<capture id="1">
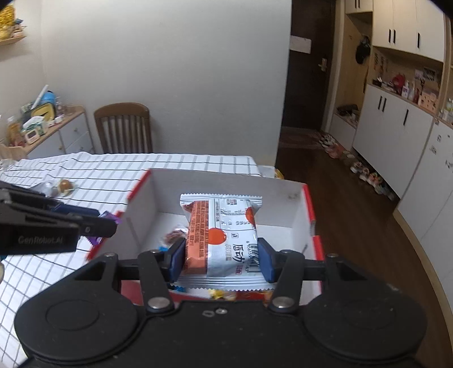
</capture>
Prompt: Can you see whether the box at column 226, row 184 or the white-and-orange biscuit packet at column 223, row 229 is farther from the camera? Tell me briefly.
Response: That's the box.

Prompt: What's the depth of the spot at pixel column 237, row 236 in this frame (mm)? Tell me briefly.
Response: Approximately 139 millimeters.

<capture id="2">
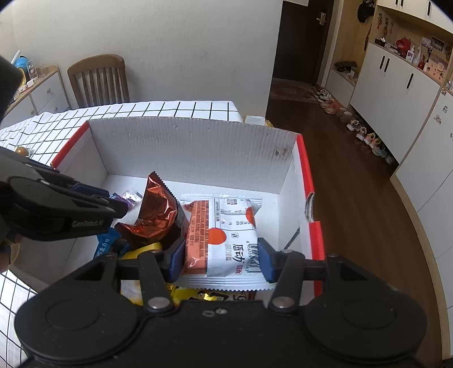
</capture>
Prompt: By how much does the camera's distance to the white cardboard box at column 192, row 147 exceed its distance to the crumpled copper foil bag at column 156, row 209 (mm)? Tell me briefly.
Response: Roughly 49 millimeters farther from the camera.

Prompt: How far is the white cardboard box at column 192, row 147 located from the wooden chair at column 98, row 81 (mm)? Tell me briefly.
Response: I get 1134 millimeters.

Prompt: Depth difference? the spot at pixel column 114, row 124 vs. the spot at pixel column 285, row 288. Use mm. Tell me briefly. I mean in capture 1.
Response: Estimated 1123 millimeters.

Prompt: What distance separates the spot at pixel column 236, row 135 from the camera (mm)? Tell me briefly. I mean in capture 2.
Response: Its depth is about 234 millimeters.

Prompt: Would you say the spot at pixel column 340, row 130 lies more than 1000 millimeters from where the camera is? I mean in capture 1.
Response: Yes.

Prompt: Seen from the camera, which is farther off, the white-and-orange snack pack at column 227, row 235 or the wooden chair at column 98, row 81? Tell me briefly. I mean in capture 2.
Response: The wooden chair is farther.

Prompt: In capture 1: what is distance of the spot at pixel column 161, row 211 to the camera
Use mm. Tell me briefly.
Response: Close to 417 millimeters.

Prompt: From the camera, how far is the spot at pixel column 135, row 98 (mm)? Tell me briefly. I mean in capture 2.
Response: About 1088 millimeters from the camera.

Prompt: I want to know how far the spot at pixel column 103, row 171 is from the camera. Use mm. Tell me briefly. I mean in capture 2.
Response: It's roughly 293 millimeters from the lens.

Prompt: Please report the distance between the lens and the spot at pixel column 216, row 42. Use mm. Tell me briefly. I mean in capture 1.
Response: It's 930 millimeters away.

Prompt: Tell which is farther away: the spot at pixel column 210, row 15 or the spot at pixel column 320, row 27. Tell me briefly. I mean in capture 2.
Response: I think the spot at pixel column 320, row 27.

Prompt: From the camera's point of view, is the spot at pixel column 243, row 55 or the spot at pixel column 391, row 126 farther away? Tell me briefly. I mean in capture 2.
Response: The more distant is the spot at pixel column 391, row 126.

